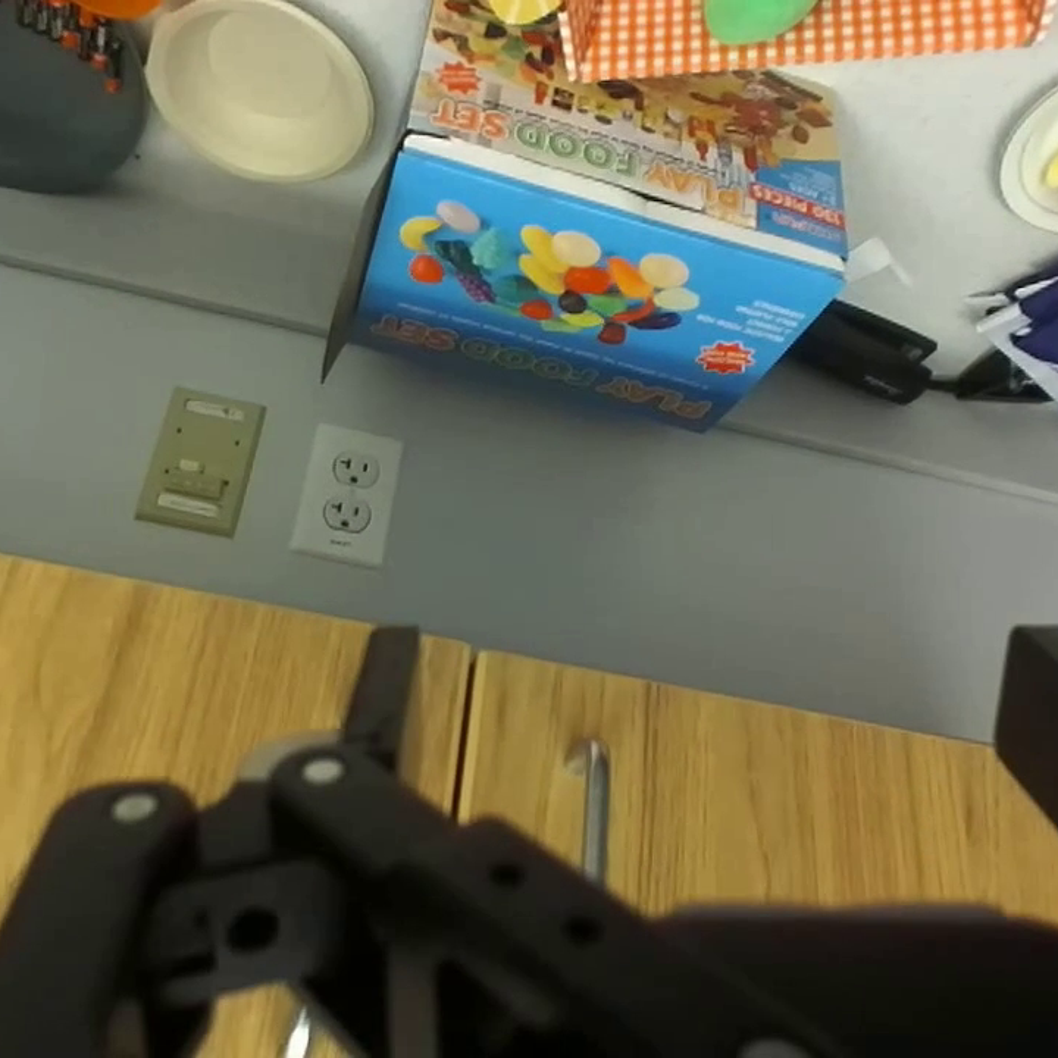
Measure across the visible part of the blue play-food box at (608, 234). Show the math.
Real size ~ 28.3 cm
Opposite edges: (373, 194), (841, 274)
Size in pixels = sqrt((841 - 373)**2 + (274 - 194)**2) = 475 px
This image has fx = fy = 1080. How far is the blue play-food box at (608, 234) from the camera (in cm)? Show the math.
Distance = focal length * real size / size in pixels = 1080 * 28.3 / 475 = 64.3 cm
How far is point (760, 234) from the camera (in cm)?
64.6
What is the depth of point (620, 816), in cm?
37.1
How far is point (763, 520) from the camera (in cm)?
88.5
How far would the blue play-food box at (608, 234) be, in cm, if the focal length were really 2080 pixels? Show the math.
Distance = focal length * real size / size in pixels = 2080 * 28.3 / 475 = 123.9 cm
